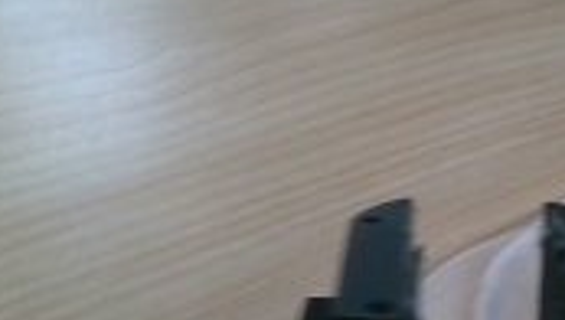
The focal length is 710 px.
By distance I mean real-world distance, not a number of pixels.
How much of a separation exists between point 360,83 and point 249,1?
0.180ft

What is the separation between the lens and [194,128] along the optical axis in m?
0.204

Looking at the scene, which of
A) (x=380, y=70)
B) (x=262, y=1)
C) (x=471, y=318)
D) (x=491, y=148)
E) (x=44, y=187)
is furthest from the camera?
(x=262, y=1)

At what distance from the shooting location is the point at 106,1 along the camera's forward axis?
9.75 inches

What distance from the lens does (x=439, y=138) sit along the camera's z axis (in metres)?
0.211

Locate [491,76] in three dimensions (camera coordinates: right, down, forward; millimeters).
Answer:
(71, -29, 240)

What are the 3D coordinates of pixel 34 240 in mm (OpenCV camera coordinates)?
(-55, 19, 170)

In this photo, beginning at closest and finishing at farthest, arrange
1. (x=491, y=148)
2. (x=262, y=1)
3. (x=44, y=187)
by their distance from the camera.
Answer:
(x=44, y=187) < (x=491, y=148) < (x=262, y=1)

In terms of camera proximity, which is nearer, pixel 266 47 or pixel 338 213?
pixel 338 213

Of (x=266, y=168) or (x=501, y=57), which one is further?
(x=501, y=57)

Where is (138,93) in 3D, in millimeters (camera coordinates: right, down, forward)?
(-39, -18, 214)

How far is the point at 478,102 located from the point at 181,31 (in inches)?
3.83

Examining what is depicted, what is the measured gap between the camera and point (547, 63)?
0.818 ft

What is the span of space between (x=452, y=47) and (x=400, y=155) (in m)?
0.066

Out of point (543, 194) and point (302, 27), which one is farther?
point (302, 27)

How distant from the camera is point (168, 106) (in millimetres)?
211

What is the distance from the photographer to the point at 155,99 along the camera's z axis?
0.696ft

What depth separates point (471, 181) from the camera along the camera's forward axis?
198 mm

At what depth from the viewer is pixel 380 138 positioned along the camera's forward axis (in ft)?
0.685

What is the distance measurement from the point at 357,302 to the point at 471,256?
10.0 centimetres

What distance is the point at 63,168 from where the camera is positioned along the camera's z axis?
0.188 meters

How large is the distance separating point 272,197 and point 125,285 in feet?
0.144

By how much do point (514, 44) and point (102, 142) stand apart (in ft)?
0.488
